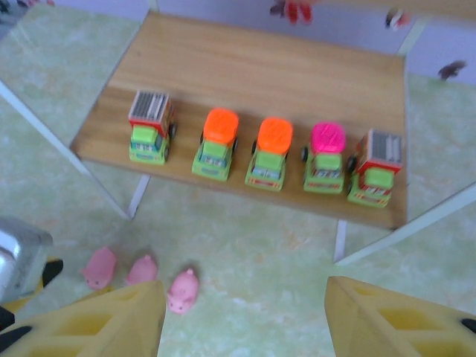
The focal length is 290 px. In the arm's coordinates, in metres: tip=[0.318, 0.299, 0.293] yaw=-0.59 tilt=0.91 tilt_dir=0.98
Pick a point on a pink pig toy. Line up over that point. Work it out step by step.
Pink pig toy: at (182, 293)
Going straight down, the gripper lands at: (244, 318)
Offset right in the picture ≈ -0.070 m
Offset up in the picture ≈ 0.026 m
Picture right, in the arm's axes = (cos(yaw), sin(yaw)) = (cos(-0.59), sin(-0.59)) = (0.831, -0.556)
Picture up, in the arm's axes = (-sin(yaw), cos(yaw)) = (0.556, 0.831)
Move = offset right × picture right + offset up × picture up = -0.070 × (0.831, -0.556) + 0.026 × (0.556, 0.831) = (-0.044, 0.061) m
New position = tip + move = (0.318, 0.299) + (-0.044, 0.061) = (0.274, 0.360) m
Distance to move = √((-0.044)² + 0.061²) = 0.075 m
Lined up before moving (within 0.02 m)? 0.075 ≥ 0.02, so no
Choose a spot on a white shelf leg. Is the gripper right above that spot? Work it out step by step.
White shelf leg: at (465, 197)
Going straight down, the gripper lands at: (244, 318)
Offset right in the picture ≈ 0.124 m
Offset up in the picture ≈ 0.053 m
Picture right, in the arm's axes = (cos(yaw), sin(yaw)) = (cos(-0.59), sin(-0.59)) = (0.831, -0.556)
Picture up, in the arm's axes = (-sin(yaw), cos(yaw)) = (0.556, 0.831)
Move = offset right × picture right + offset up × picture up = 0.124 × (0.831, -0.556) + 0.053 × (0.556, 0.831) = (0.133, -0.025) m
New position = tip + move = (0.318, 0.299) + (0.133, -0.025) = (0.451, 0.274) m
Distance to move = √(0.133² + (-0.025)²) = 0.135 m
Lined up (within 0.02 m)? 0.135 ≥ 0.02, so no
